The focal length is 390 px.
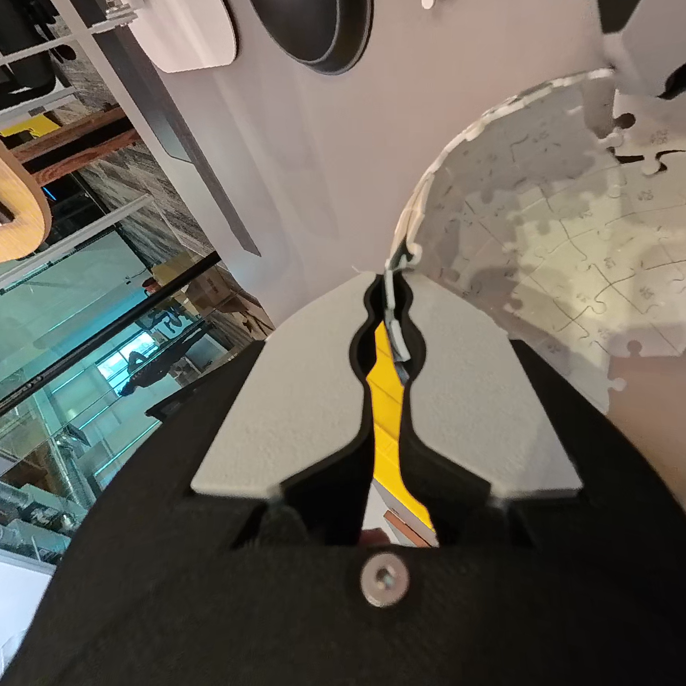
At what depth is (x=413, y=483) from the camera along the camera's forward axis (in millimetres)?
76

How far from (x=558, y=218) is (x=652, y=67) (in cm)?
7.3

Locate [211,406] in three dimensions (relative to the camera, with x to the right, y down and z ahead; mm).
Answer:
(-25, 12, 83)

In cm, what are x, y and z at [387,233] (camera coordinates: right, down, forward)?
(3.6, -8.5, 29.0)

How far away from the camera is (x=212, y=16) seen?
252 mm

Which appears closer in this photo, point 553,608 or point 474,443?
point 553,608

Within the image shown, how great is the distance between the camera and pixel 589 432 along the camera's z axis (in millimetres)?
69

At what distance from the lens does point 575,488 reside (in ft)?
0.203

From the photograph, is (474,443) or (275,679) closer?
(275,679)

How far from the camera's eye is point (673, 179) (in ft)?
0.411

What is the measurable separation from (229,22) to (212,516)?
299 millimetres

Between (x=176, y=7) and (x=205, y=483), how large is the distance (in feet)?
1.134

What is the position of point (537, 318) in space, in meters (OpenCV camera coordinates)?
(0.089, -0.012, 0.168)

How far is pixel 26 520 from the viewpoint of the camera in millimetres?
4294

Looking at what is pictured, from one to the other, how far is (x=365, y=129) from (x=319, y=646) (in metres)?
0.245

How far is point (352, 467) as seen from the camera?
0.073 m

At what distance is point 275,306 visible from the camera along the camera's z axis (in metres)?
0.679

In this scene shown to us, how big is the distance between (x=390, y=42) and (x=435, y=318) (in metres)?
0.158

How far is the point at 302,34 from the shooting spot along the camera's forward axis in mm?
195
